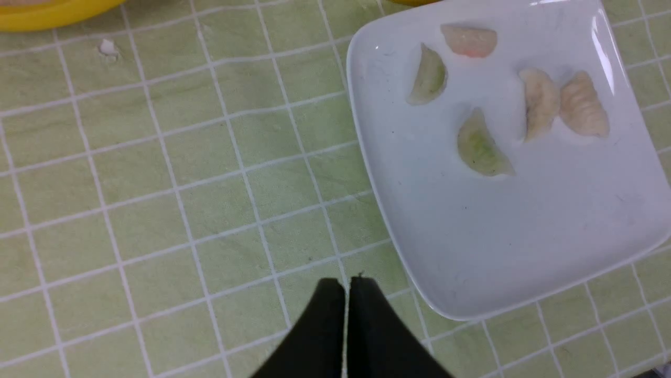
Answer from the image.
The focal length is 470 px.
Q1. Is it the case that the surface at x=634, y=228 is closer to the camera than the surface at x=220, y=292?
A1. no

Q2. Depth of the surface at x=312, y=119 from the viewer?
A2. roughly 35.9 cm

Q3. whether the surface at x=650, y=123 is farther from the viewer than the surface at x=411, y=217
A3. yes

